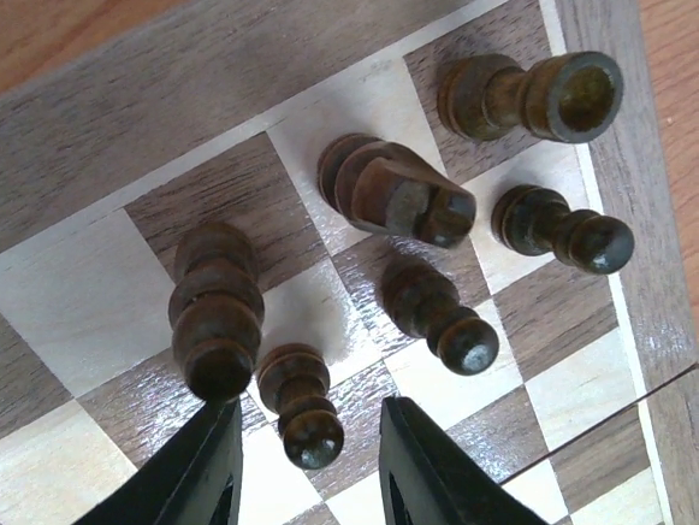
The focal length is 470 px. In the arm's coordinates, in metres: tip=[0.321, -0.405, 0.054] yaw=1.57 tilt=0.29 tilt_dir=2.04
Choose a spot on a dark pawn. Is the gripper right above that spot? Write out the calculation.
Dark pawn: pixel (296, 391)
Where the gripper would land: (313, 425)
Offset right in the image ≈ -0.003 m
Offset up in the image ≈ 0.008 m
Image right, in the arm's axes = (cos(yaw), sin(yaw)) = (cos(1.57), sin(1.57)) = (0.001, 1.000)
Image up, in the arm's axes = (-sin(yaw), cos(yaw)) = (-1.000, 0.001)
Move = offset right * image right + offset up * image up = -0.003 * (0.001, 1.000) + 0.008 * (-1.000, 0.001) = (-0.008, -0.003) m
New position = tip + move = (0.321, -0.405) + (-0.008, -0.003) = (0.313, -0.408) m
Length of the move = sqrt((-0.008)^2 + (-0.003)^2) = 0.009 m
Lined up (within 0.02 m)? 0.009 < 0.02, so yes
